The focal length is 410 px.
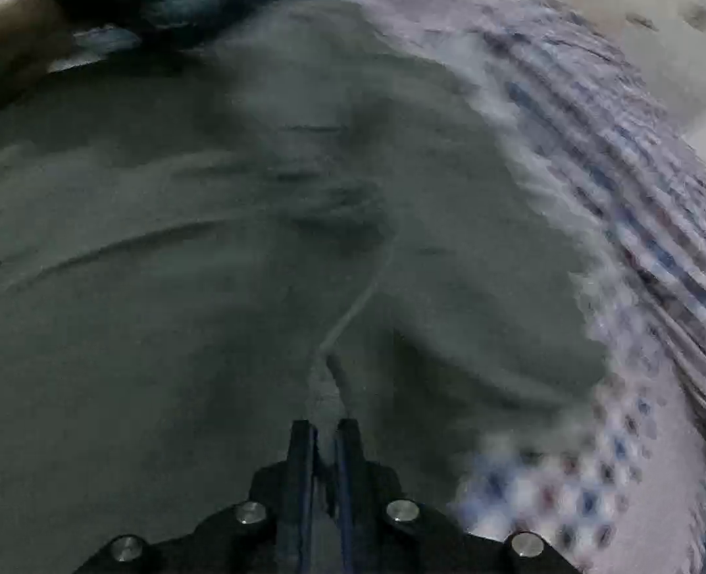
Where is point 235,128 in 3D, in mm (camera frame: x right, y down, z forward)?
(-70, -98, 227)

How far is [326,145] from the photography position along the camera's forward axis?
0.238 meters

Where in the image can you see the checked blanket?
[679, 239]

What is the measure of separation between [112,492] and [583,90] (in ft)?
2.434

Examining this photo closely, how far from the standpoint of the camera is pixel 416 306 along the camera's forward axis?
202 millimetres

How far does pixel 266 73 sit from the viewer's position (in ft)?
0.834

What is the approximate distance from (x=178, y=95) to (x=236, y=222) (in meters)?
0.109

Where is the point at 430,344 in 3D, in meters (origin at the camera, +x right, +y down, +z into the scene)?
(0.038, 0.028, 0.193)

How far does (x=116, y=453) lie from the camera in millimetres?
125

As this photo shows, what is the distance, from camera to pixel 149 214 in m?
0.177

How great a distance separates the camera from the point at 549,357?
0.205 m

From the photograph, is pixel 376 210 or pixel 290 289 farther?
pixel 376 210

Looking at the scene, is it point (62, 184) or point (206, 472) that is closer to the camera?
point (206, 472)

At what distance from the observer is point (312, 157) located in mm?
231

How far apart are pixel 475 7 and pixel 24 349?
30.51 inches

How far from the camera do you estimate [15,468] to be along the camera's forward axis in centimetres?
10.3

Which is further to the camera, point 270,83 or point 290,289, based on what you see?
point 270,83

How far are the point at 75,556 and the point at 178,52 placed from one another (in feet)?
1.050

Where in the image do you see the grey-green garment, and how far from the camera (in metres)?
(100, 266), 0.157 metres
